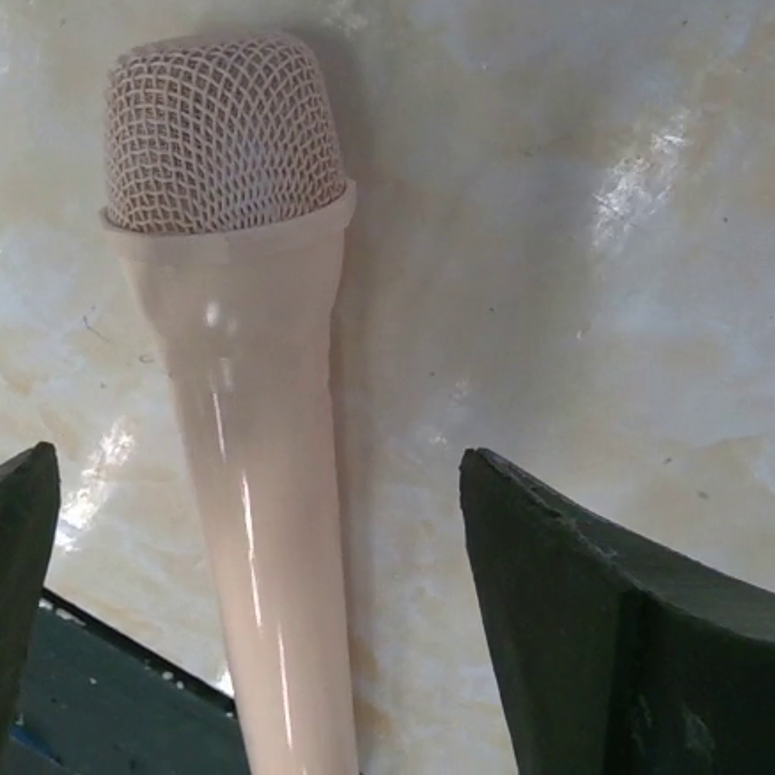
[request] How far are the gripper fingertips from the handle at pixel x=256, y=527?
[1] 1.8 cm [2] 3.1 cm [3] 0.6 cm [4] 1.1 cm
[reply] 2
